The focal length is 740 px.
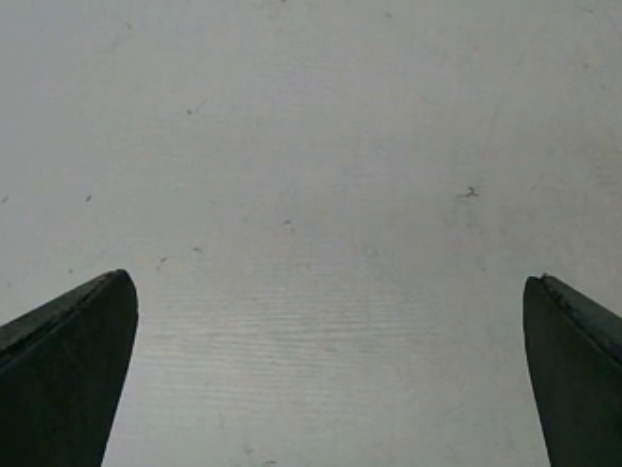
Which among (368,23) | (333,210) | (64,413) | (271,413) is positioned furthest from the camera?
(368,23)

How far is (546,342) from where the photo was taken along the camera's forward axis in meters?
0.13

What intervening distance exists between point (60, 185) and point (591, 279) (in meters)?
0.30

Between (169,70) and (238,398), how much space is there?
19.6 cm

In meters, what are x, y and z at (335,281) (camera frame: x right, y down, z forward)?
(0.014, 0.026, 0.407)

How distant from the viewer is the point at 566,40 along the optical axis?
1.468ft

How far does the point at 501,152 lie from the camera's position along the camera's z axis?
428 millimetres

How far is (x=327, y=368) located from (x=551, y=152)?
18.3cm

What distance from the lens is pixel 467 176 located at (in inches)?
16.67

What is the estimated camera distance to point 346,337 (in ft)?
1.31

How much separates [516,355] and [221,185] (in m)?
0.19

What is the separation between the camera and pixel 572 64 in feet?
1.45

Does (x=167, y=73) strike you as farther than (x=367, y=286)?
Yes

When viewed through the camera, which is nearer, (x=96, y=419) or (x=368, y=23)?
(x=96, y=419)

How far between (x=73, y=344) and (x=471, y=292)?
12.31 inches

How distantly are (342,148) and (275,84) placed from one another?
0.186 ft

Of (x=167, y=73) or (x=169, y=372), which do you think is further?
(x=167, y=73)

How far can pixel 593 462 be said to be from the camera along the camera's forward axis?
10.7 cm

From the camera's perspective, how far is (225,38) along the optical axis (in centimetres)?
44.6

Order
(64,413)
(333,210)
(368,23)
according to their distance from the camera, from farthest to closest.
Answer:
1. (368,23)
2. (333,210)
3. (64,413)

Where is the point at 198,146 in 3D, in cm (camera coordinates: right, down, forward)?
(-6.4, -5.0, 42.8)

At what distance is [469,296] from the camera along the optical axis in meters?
0.41

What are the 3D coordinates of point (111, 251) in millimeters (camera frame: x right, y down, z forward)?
(-109, 9, 412)
